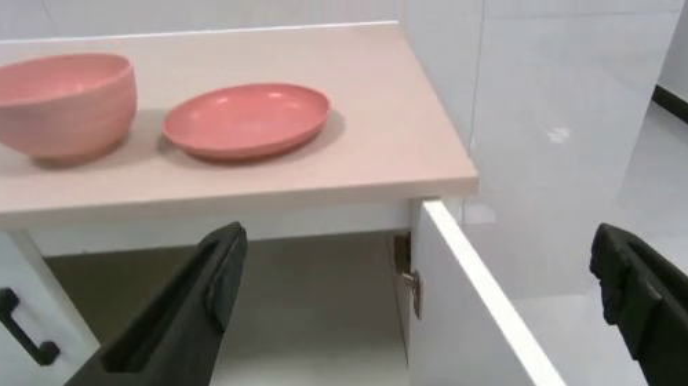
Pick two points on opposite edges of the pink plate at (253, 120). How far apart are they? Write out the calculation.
True size ≈ 16.2 cm
Endpoints: (165, 135), (330, 107)
Size in pixels = √((330 - 165)² + (135 - 107)²) = 167 px
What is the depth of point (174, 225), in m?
0.379
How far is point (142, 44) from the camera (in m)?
0.760
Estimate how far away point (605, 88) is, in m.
0.945
